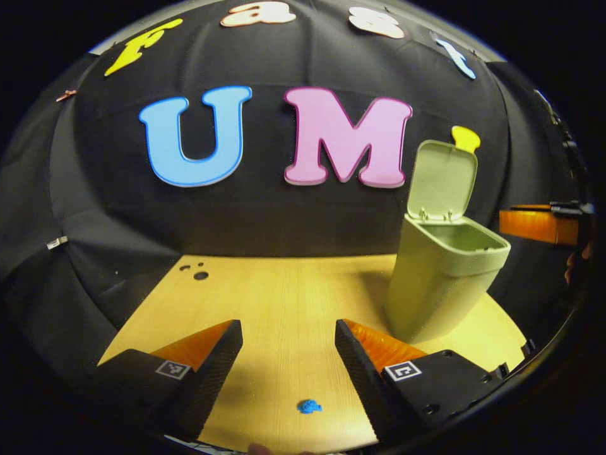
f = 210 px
Does the point at column 341, row 253 appear deeper in the image than the bare wooden tabletop at pixel column 272, row 297?
Yes.
What distance separates the point at column 341, row 253 from the point at column 168, row 285, in millimeters?
586 millimetres.
Straight-line distance, the bare wooden tabletop at pixel column 272, row 297 to the point at column 360, row 146, in millimeters?
514 millimetres.
